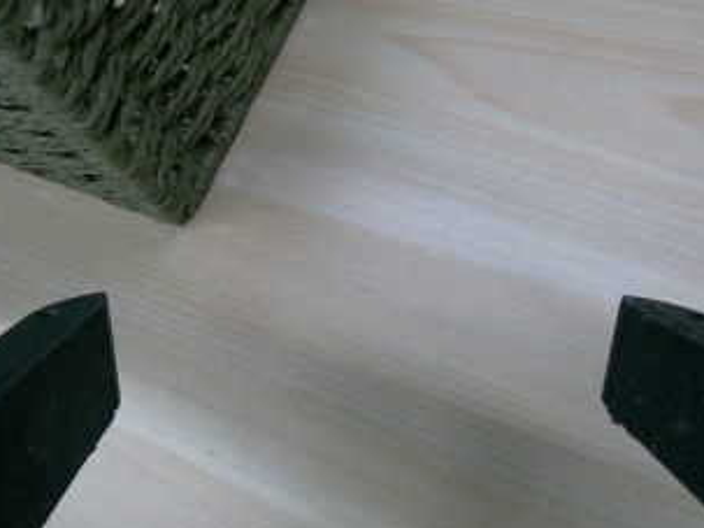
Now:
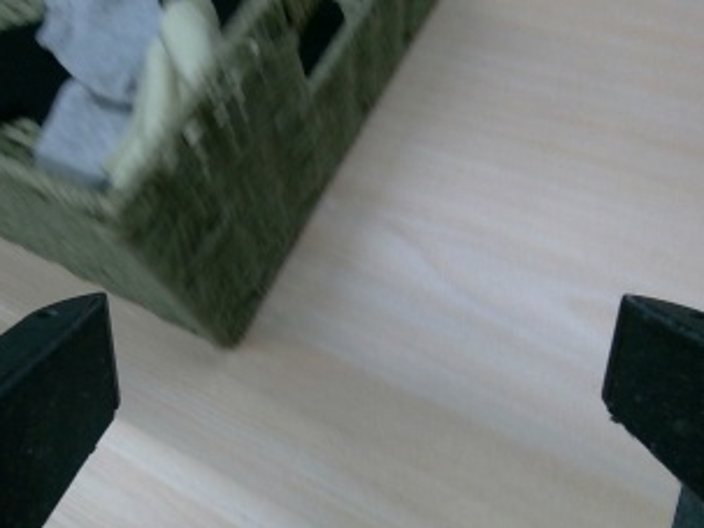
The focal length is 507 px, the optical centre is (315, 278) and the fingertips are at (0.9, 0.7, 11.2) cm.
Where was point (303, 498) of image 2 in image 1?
[293, 420]
